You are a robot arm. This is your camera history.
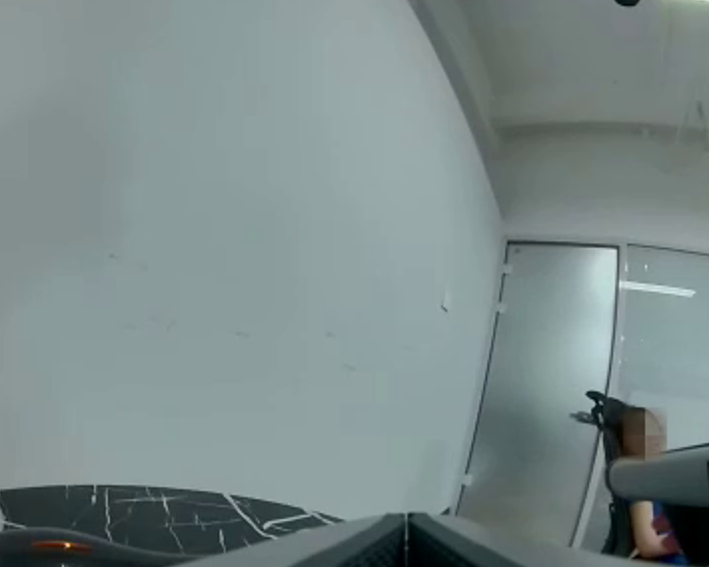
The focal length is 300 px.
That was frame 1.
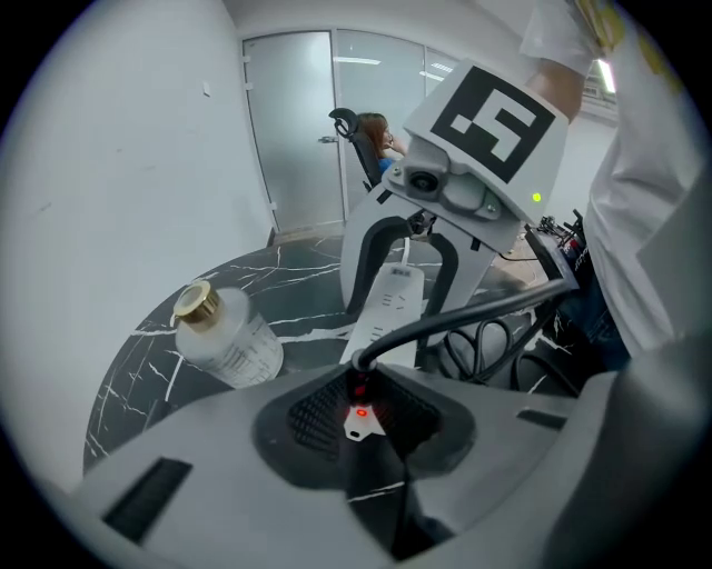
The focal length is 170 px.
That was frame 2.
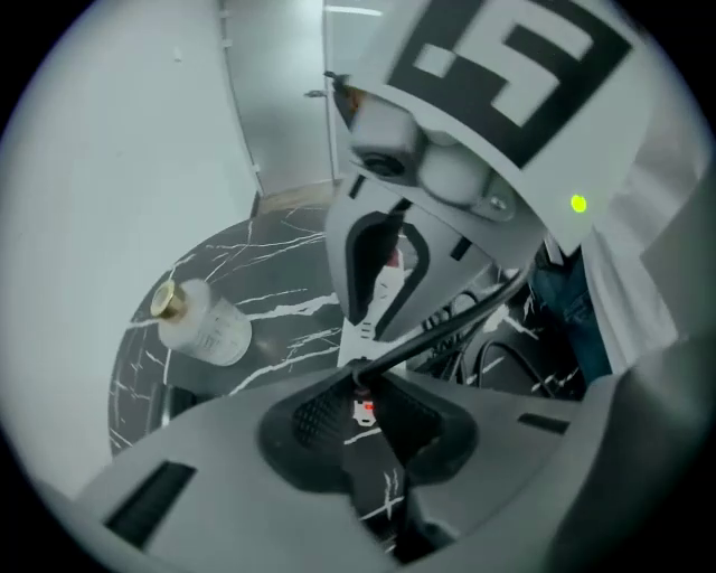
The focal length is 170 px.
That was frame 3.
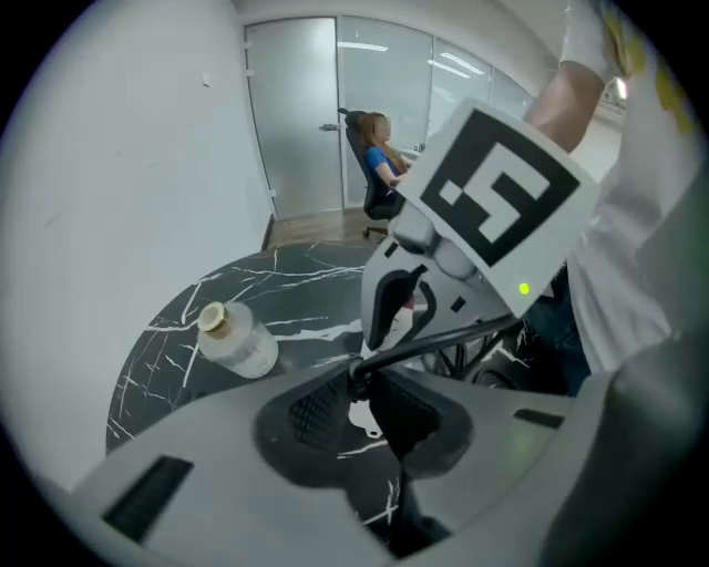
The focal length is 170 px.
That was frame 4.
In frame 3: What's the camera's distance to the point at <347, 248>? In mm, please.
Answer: I'd say 117 millimeters.
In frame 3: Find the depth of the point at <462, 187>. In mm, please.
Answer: 60 millimeters, roughly.
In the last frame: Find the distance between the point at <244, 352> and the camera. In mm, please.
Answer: Its depth is about 132 millimeters.
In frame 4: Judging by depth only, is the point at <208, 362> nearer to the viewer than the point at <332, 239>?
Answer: Yes.
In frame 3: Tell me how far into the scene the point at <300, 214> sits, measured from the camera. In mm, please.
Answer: 289 millimeters or so.
